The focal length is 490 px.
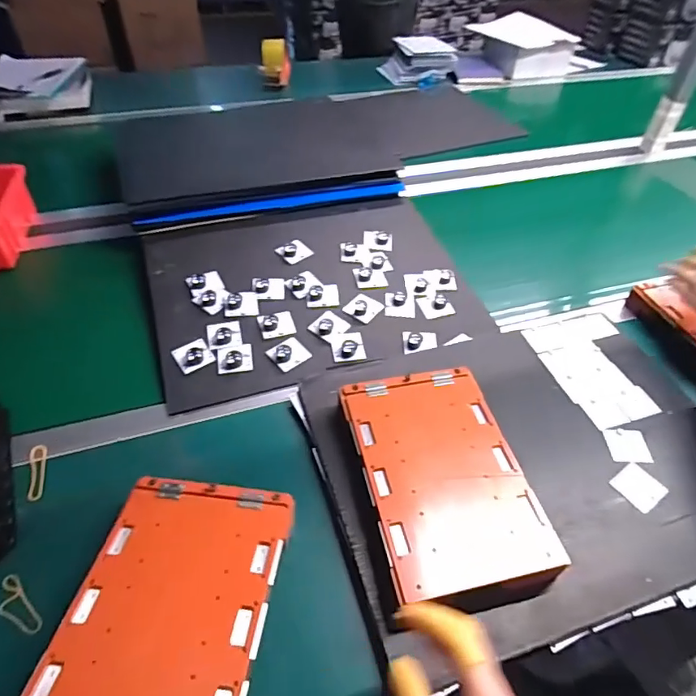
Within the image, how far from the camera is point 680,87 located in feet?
3.439

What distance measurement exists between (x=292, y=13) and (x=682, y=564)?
2.686 m

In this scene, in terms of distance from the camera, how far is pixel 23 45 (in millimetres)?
2016

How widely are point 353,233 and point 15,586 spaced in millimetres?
662

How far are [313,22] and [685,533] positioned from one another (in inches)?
90.43

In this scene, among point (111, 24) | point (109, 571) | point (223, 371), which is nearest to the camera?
point (109, 571)

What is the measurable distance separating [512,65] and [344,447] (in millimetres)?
1338

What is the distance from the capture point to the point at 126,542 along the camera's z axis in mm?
463

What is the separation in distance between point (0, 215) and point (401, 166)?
680 millimetres

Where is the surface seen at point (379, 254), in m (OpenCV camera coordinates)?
(0.052, -0.155, 0.810)

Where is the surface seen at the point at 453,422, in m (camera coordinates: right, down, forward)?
(0.119, 0.084, 0.557)

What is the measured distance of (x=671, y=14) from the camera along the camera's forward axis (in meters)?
1.401

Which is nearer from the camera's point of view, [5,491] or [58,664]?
[58,664]

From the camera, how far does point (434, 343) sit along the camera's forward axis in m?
0.709

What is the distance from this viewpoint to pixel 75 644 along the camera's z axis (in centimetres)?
39.3

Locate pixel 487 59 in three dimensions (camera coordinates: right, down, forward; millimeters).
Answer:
(423, -871, 1479)

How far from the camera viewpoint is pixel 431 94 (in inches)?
52.34

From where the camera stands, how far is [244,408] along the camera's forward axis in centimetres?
63.0

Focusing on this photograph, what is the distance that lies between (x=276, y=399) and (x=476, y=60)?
1.382 m

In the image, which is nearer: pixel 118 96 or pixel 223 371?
pixel 223 371

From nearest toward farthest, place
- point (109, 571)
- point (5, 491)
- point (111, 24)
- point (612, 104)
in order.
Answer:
point (109, 571), point (5, 491), point (612, 104), point (111, 24)

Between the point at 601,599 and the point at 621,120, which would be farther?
the point at 621,120

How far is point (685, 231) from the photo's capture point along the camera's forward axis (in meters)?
1.084
